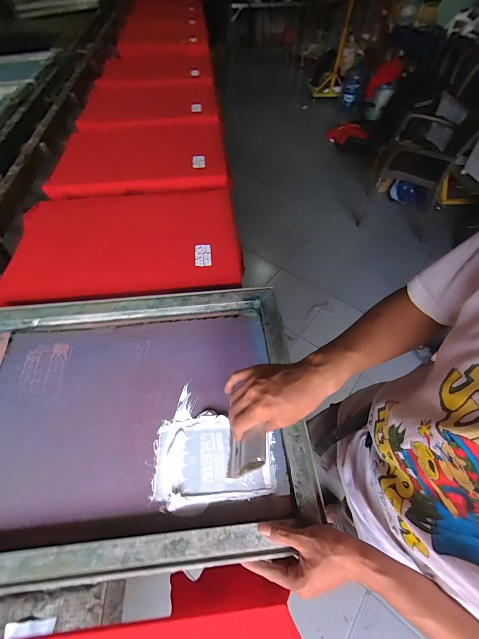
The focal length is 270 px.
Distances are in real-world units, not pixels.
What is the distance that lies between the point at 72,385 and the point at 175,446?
9.72 inches

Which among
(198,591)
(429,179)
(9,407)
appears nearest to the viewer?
(198,591)

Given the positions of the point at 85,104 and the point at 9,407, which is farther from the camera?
the point at 85,104

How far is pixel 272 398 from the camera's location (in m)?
0.33

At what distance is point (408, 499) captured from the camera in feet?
1.02

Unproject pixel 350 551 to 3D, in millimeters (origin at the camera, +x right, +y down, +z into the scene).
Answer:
(141, 294, 340)

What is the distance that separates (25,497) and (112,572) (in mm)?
197

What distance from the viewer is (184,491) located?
0.43 m

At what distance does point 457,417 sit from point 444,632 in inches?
9.85

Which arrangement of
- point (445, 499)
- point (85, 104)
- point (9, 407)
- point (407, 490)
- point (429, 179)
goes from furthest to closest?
1. point (429, 179)
2. point (85, 104)
3. point (9, 407)
4. point (407, 490)
5. point (445, 499)

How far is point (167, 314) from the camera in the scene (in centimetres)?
61.1

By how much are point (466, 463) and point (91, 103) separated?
1.91 m

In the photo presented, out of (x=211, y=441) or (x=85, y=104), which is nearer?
(x=211, y=441)

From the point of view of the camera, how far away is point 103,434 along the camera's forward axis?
48.8 centimetres

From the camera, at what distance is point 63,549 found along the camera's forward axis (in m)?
0.37

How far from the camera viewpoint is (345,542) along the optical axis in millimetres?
349

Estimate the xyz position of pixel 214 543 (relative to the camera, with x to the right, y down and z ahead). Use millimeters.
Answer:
(-35, 315, 377)

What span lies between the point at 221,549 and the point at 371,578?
191 millimetres

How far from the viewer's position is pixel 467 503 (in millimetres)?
231

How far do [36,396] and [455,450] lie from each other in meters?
0.65

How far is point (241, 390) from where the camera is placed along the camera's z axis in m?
0.37

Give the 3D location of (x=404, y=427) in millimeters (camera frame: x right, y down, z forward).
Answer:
(186, 123, 305)

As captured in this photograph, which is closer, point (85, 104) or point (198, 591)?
point (198, 591)
